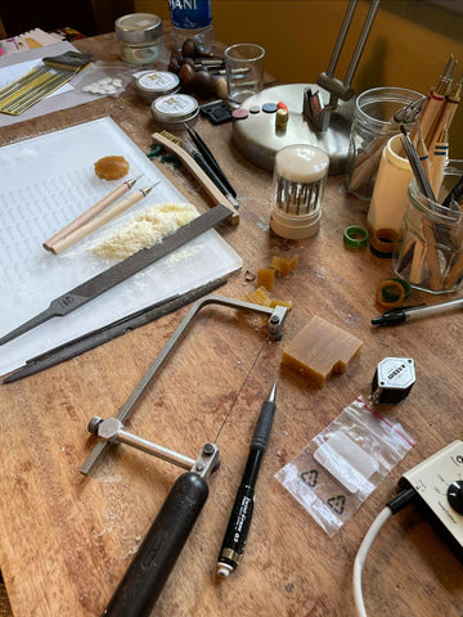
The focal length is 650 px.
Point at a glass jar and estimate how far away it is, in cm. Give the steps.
Location: (374, 134)
Edge pixels: (350, 192), (394, 88)
Size in the image = sqrt((394 - 350)^2 + (192 - 88)^2) = 113 px
True size ≈ 9.4 cm
Distance from the camera = focal length * true size / size in the image = 650 * 9.4 / 113 = 54.1 cm
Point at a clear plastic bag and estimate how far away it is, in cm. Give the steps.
Location: (345, 464)
Edge pixels: (304, 507), (387, 419)
Size in the image = sqrt((387 - 304)^2 + (507 - 419)^2) = 121 px
True size ≈ 7.2 cm
Distance from the camera = focal length * true size / size in the image = 650 * 7.2 / 121 = 38.7 cm
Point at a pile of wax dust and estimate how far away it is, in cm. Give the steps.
Location: (145, 230)
Edge pixels: (94, 253), (193, 206)
Size in the image = sqrt((193 - 94)^2 + (253 - 206)^2) = 110 px
True size ≈ 9.0 cm
Distance from the camera = focal length * true size / size in the image = 650 * 9.0 / 110 = 53.2 cm
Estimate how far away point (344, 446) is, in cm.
39.2
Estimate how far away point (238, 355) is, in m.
0.443
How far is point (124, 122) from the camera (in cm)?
67.5
